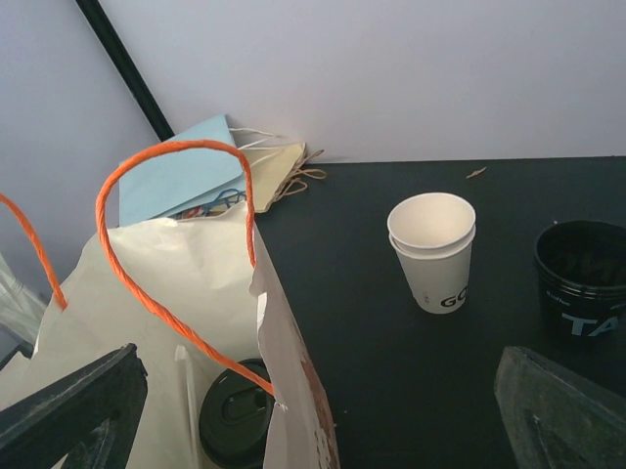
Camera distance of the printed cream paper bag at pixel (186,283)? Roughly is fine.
Roughly 30 cm

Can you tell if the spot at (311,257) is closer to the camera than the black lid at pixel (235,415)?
No

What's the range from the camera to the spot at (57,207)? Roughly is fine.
Roughly 77 cm

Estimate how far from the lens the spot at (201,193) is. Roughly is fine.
Roughly 74 cm

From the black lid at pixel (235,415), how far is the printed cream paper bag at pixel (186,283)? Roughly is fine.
Roughly 11 cm

